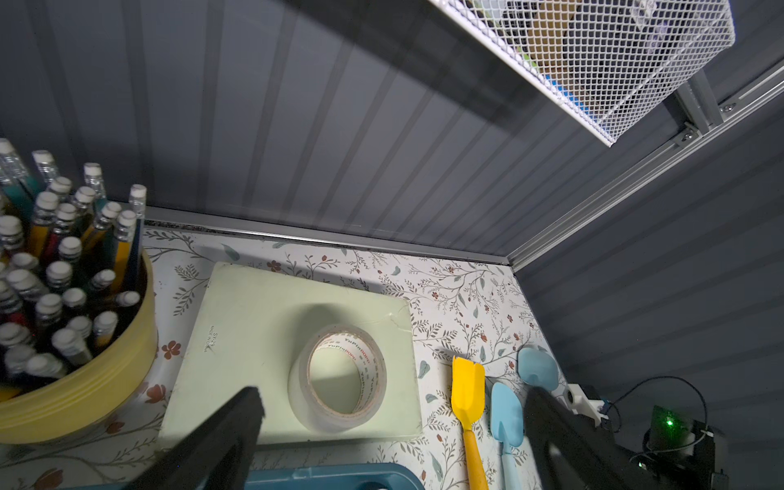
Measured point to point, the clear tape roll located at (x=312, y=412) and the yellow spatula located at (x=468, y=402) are 0.274 m apart.
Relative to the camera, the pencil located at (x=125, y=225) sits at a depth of 0.155 m.
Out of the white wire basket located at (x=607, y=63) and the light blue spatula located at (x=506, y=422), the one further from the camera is the light blue spatula.
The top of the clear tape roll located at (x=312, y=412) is 0.084 m above the table.
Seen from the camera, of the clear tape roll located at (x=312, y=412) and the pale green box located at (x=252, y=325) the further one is the pale green box.
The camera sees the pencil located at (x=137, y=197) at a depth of 0.166 m.
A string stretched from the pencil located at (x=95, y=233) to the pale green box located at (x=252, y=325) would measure 0.169 m.
